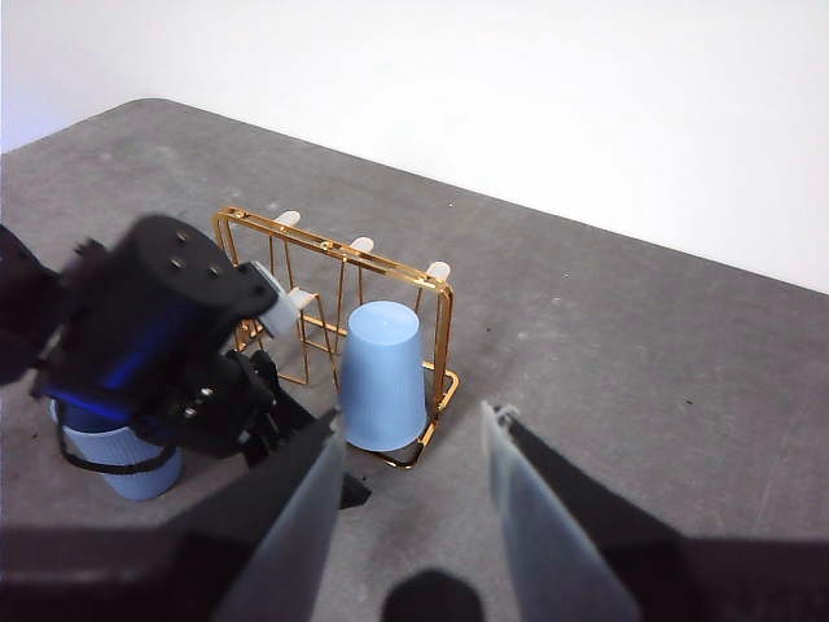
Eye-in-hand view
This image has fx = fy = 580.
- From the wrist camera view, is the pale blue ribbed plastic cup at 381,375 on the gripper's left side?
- yes
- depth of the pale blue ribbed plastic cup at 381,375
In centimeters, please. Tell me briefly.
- I'd estimate 45 cm.
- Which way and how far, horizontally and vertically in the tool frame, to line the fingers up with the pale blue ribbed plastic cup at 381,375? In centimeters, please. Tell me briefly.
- Go 3 cm to the left and 14 cm down.
